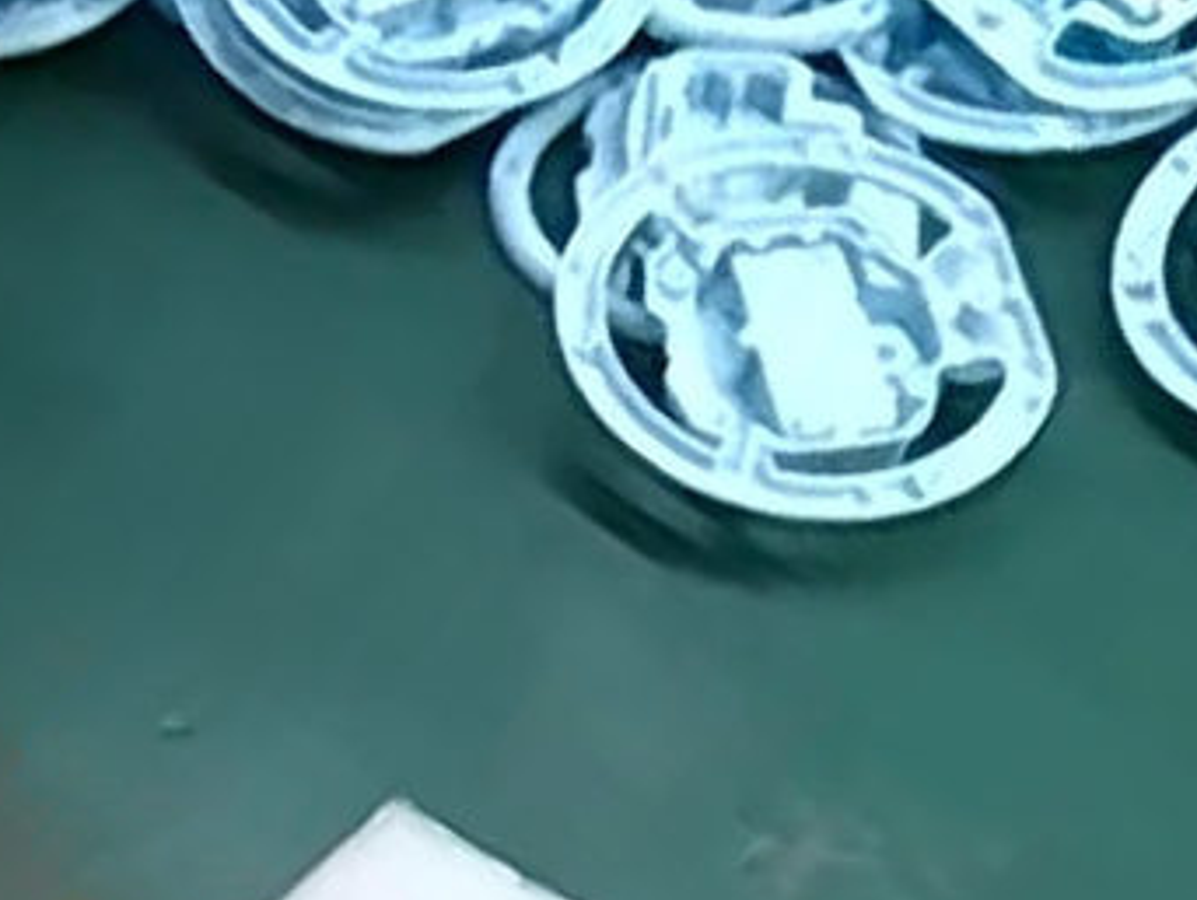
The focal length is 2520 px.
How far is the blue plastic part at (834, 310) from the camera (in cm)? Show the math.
Endpoints: (556, 342), (1051, 342)
Physical size ≈ 10.8 cm
Size in the image = 1051 - 556 = 495 px
Distance from the camera = focal length × physical size / size in the image = 2520 × 10.8 / 495 = 55.0 cm
